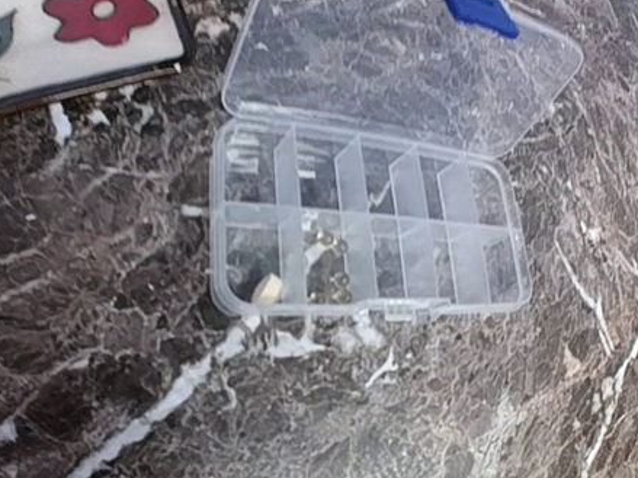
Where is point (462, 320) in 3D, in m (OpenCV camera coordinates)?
(0.059, 0.033, 0.197)

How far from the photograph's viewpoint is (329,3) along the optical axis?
0.132m

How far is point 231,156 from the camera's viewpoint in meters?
0.176

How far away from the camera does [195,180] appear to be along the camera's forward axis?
168mm

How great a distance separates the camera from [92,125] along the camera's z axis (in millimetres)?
158

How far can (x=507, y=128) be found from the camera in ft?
0.653

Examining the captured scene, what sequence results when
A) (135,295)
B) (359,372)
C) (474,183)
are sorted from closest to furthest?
1. (135,295)
2. (359,372)
3. (474,183)

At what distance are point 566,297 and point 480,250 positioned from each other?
61 mm

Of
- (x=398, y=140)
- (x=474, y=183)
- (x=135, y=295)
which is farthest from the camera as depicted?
(x=474, y=183)

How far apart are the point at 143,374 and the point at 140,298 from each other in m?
0.024

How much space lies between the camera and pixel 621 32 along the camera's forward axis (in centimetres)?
38.6

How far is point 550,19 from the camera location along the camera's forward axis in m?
0.321

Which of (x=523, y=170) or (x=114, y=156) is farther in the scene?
(x=523, y=170)

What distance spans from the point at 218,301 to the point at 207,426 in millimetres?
39

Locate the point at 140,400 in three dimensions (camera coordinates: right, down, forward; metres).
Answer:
(-0.053, 0.049, 0.138)

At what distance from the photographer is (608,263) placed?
0.832ft

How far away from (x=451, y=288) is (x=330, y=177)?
6.6cm

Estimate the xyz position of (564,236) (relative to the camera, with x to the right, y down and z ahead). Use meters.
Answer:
(0.130, -0.002, 0.242)

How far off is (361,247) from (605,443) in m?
0.168

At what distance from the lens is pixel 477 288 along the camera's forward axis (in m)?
0.204

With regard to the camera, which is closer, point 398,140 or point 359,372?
point 359,372

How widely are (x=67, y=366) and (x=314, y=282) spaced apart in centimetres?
8.7

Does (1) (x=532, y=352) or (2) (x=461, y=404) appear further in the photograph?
(1) (x=532, y=352)
